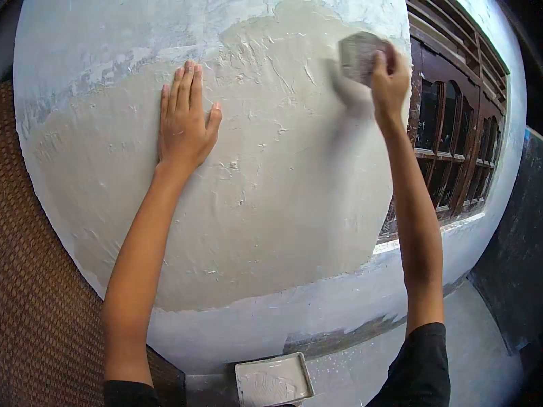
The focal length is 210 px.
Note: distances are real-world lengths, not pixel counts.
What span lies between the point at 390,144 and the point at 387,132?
2.0 cm

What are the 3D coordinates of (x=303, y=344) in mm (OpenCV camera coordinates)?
(197, 763, 941)

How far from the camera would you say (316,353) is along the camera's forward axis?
115.8 cm

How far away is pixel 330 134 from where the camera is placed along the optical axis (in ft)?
1.206

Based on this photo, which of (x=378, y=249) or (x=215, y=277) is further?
(x=378, y=249)

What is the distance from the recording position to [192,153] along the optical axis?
10.79 inches

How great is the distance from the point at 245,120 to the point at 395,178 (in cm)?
25.8

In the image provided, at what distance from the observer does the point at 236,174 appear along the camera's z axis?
370 mm

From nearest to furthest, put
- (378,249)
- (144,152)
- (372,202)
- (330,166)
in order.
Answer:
(144,152)
(330,166)
(372,202)
(378,249)

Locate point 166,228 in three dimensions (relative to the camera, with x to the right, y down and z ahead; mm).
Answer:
(-143, 34, 257)

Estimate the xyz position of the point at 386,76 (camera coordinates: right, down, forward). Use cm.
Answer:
(18.1, -19.1, 23.8)

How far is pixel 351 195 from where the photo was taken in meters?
0.451

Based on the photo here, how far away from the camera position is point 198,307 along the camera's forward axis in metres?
0.571

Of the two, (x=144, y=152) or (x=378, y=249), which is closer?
(x=144, y=152)

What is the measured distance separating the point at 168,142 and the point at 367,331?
4.980ft

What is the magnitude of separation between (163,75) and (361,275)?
2.518 feet

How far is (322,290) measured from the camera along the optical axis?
63.7cm

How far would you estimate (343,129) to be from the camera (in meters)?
0.365

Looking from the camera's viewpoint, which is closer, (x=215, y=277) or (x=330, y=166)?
(x=330, y=166)

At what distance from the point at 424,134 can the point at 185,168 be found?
629 mm

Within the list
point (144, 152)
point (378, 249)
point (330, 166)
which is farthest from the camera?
point (378, 249)

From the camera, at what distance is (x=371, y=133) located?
0.380 metres

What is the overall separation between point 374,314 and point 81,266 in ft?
4.313
